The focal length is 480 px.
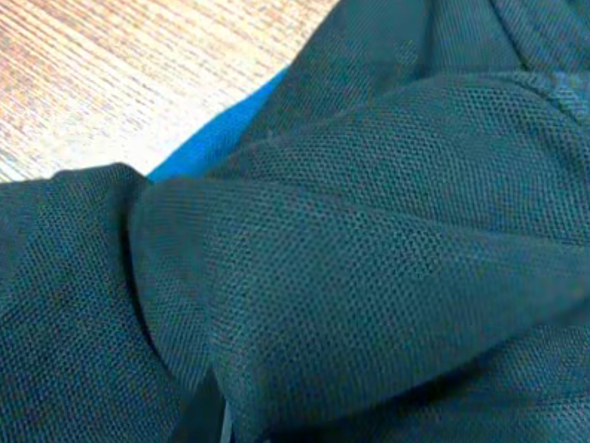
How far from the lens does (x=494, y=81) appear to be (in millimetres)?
91

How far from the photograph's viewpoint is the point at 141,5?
0.151 m

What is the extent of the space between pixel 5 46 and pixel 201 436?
135mm

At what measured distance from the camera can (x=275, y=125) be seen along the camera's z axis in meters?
0.110

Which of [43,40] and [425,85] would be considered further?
[43,40]

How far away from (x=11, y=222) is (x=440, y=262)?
80mm

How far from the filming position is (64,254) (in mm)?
87

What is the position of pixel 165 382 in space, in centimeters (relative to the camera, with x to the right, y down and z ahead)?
(-2.3, 2.9, 8.5)

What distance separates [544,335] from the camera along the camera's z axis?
95mm

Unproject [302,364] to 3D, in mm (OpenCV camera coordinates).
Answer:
(1, 23, 77)

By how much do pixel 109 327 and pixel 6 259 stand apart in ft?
0.076

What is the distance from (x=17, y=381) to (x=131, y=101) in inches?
3.45

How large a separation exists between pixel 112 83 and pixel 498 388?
0.414ft

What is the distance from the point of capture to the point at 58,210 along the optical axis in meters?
0.090

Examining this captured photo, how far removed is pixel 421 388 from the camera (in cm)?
8.9

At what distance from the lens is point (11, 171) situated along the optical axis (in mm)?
126

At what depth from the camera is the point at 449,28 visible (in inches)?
4.61

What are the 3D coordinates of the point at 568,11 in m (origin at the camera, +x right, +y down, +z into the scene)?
(0.065, -0.050, 0.120)

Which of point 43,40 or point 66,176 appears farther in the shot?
point 43,40

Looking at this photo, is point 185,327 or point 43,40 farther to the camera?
point 43,40

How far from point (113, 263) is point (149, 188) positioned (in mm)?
16
